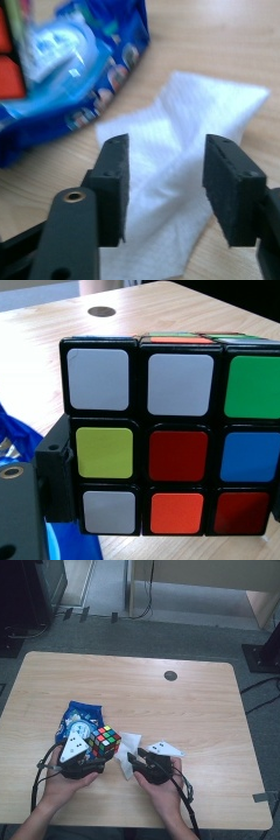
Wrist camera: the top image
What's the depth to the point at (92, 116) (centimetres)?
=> 19.6 cm
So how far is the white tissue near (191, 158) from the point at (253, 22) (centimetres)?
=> 17.2 cm
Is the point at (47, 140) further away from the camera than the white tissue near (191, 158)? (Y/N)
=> Y
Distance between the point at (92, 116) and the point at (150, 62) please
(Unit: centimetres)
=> 7.7 cm
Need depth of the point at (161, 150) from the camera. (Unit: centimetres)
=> 15.8 cm
